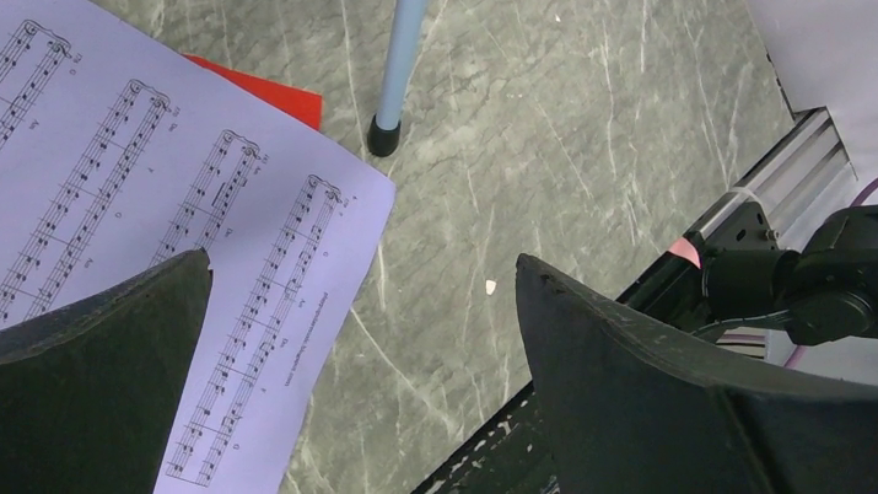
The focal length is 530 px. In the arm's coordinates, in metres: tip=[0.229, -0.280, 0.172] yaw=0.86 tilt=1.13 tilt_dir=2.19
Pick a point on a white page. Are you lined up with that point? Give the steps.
White page: at (37, 112)
Where the gripper would land if lowered vertically: (242, 280)
Gap right in the image ≈ -0.101 m
Gap up in the image ≈ 0.076 m
Image right, in the arm's axes = (cos(yaw), sin(yaw)) = (cos(0.86), sin(0.86)) = (0.652, 0.758)
Image up, in the arm's axes = (-sin(yaw), cos(yaw)) = (-0.758, 0.652)
Move = gap right · image right + gap up · image up = -0.101 · (0.652, 0.758) + 0.076 · (-0.758, 0.652) = (-0.123, -0.027) m
Target = tip + move = (0.229, -0.280) + (-0.123, -0.027) = (0.106, -0.307) m
Distance to move = √((-0.123)² + (-0.027)²) = 0.126 m
Lined up (within 0.02 m)? 0.126 ≥ 0.02, so no
